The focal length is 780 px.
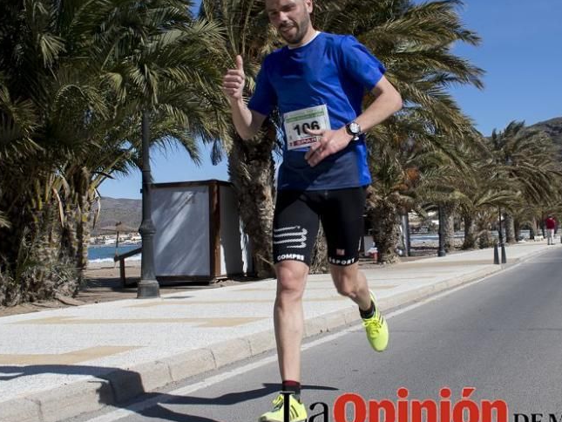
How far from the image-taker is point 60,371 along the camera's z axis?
17.8ft

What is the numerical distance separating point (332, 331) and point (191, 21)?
6539 millimetres

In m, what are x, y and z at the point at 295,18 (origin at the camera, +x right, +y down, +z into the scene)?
(0.08, -1.00, 4.08)

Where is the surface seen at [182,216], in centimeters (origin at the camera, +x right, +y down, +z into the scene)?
(-225, 13, 1774)

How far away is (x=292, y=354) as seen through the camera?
12.9 feet

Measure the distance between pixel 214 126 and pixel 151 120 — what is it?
1.38m

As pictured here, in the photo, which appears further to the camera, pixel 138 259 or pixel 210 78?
pixel 138 259

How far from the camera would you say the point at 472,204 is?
3735 centimetres

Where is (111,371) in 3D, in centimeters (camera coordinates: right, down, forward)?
(-116, 110, 528)

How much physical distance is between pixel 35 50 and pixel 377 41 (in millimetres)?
8346

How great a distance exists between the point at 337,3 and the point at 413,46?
3.63 m

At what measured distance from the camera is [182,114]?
12498mm

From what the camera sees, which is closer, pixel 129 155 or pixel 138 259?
pixel 129 155

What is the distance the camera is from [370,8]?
17.1 meters

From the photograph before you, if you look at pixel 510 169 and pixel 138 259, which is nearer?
pixel 510 169

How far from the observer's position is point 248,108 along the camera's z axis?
14.9 feet

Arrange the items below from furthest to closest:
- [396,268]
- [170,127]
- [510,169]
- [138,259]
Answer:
[138,259], [510,169], [396,268], [170,127]

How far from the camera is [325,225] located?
14.0 ft

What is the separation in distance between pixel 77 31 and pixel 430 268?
1280 centimetres

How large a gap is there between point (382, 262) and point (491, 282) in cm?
1028

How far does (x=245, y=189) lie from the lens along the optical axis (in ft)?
59.0

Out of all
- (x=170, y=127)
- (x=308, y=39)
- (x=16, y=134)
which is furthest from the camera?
(x=170, y=127)

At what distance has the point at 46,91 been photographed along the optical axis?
1107cm
